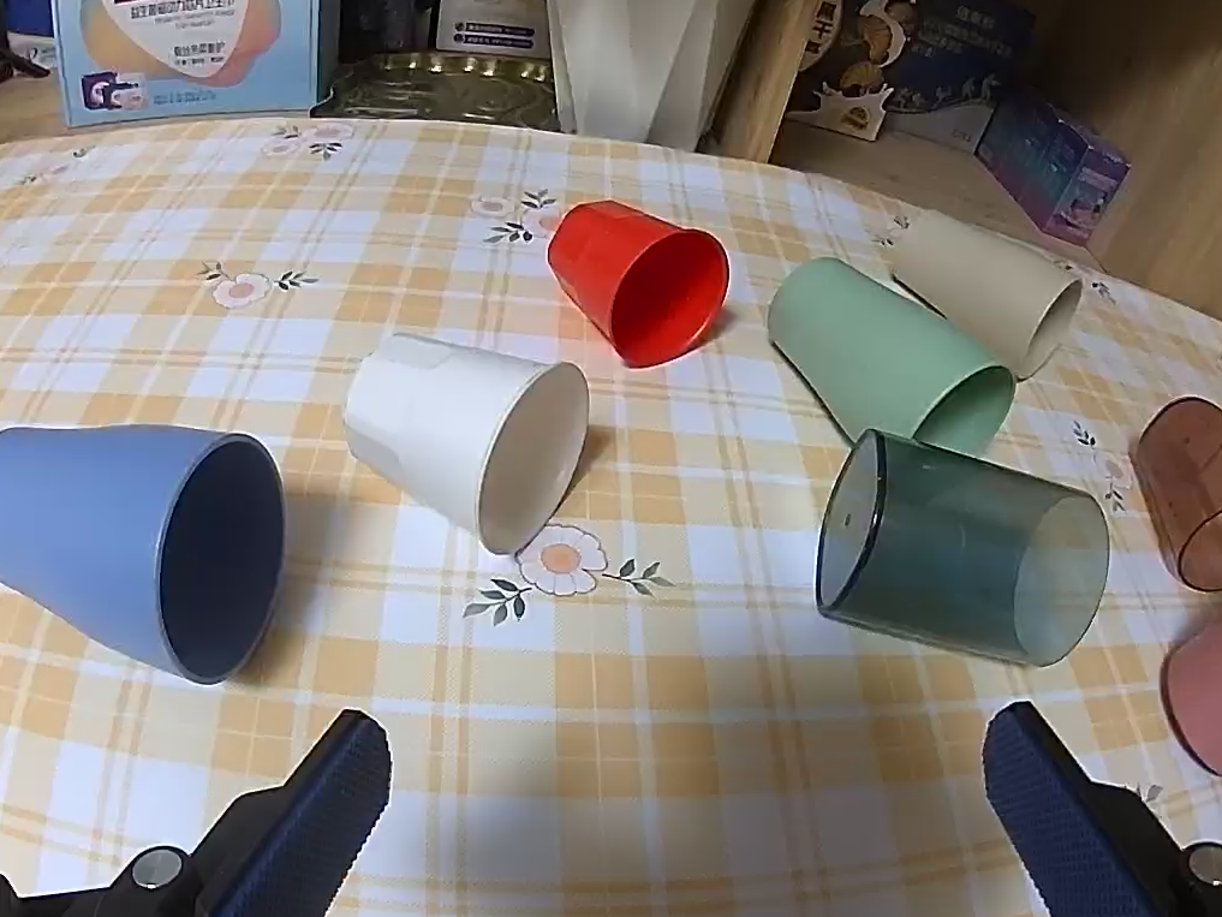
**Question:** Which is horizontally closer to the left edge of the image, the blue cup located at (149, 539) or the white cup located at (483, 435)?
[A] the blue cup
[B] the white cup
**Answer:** [A] the blue cup

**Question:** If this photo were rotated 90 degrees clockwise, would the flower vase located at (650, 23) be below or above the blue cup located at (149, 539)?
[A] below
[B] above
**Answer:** [A] below

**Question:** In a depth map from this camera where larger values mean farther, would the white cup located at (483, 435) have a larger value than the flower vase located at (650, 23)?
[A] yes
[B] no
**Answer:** [B] no

